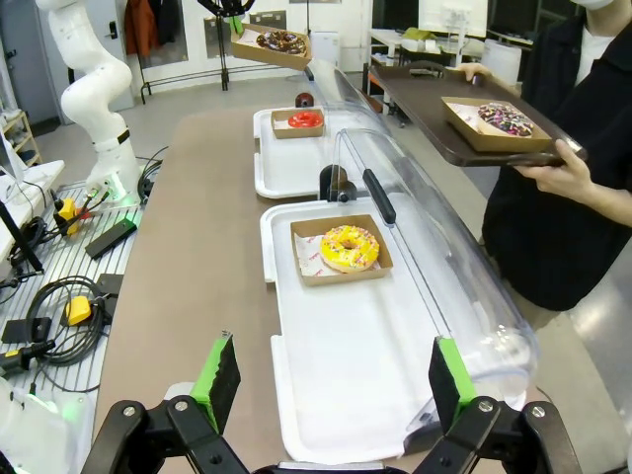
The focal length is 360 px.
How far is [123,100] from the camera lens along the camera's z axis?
358.2 centimetres

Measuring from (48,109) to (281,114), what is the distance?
4472mm

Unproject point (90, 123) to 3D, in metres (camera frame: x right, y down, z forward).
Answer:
(-0.597, -0.319, 0.774)

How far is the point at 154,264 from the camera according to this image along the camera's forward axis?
587 mm

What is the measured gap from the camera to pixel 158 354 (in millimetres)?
457

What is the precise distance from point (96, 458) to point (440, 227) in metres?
0.369

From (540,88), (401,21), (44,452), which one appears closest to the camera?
(44,452)

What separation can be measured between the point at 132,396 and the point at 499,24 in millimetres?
5458

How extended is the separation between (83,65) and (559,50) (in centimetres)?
107.6

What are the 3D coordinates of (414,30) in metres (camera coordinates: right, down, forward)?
(0.861, -1.903, 2.695)

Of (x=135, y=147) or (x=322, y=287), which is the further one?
(x=135, y=147)

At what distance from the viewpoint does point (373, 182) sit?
1.309 ft

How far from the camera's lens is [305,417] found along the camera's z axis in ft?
1.276

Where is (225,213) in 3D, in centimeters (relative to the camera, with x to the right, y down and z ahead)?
(-18.0, -6.2, 68.9)

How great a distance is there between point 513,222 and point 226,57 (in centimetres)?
412.7

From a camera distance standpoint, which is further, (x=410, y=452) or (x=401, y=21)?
(x=401, y=21)

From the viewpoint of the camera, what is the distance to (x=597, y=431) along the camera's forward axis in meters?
1.053

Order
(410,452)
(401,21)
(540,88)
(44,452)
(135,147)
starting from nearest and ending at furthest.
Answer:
(410,452)
(44,452)
(540,88)
(135,147)
(401,21)

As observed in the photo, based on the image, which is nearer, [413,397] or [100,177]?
[413,397]

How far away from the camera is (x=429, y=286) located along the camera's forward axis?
0.300 metres

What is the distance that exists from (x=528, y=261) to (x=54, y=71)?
4853mm

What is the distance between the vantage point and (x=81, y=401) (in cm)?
52.1

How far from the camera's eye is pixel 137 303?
522 millimetres
